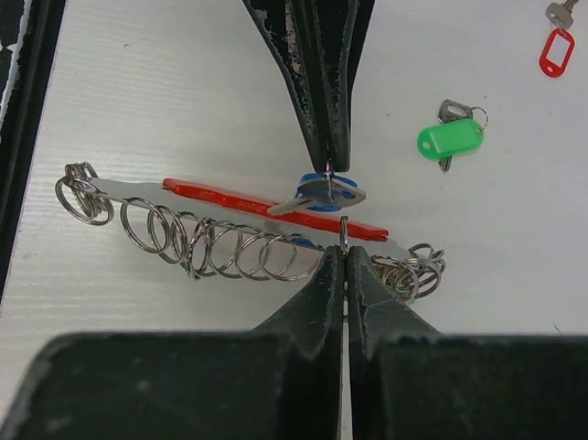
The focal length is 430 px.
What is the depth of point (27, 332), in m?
0.19
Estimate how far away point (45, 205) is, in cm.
20.6
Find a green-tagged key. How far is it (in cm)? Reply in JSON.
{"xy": [459, 137], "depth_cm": 28.0}
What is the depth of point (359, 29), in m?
0.15
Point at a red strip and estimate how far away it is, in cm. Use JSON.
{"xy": [226, 199], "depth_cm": 22.8}
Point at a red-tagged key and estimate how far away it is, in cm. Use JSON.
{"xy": [557, 50], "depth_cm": 34.2}
